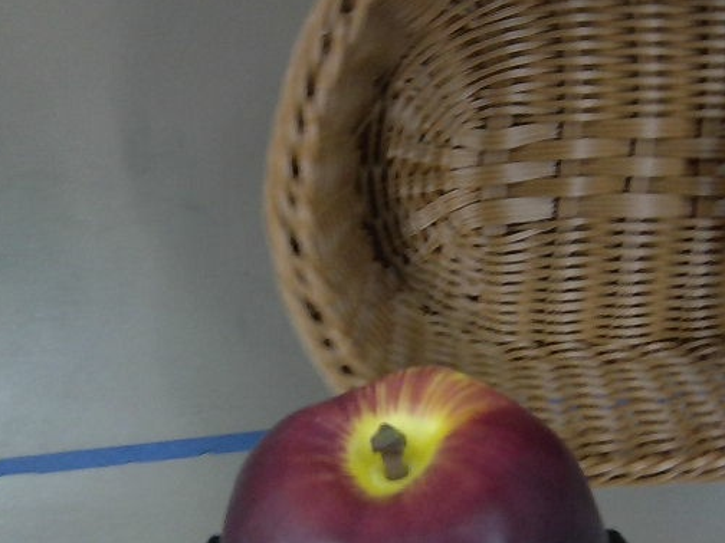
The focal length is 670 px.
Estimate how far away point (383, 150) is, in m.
0.290
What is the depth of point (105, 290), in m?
0.297
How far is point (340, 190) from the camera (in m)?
0.274
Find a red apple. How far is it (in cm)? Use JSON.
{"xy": [413, 520], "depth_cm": 10.9}
